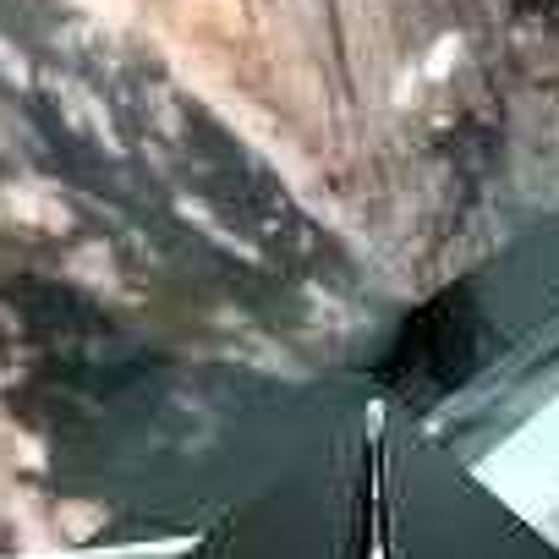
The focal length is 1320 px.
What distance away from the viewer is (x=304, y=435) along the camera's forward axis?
0.515 m

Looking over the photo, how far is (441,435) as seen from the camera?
1.823ft

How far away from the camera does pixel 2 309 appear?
43.7 cm

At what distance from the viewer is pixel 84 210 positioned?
456 millimetres

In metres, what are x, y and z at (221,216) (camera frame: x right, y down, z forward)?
(-0.021, -0.023, 0.490)

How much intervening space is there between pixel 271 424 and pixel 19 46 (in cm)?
16.9

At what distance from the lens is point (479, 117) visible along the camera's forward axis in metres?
0.573

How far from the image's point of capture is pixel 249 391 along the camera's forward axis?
0.498 meters

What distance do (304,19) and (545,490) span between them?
229 millimetres

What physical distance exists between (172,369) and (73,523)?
2.51 inches

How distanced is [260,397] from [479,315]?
0.401 feet

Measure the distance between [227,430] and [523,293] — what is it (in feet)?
0.555

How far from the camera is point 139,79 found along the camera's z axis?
1.538 ft

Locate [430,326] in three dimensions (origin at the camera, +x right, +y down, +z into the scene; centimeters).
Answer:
(6.4, 2.0, 55.6)

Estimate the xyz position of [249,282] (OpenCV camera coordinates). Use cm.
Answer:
(-1.1, 0.1, 49.8)

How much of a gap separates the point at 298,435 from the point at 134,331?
8.5 centimetres

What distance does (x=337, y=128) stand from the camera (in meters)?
0.524

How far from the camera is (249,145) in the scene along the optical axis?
1.633ft
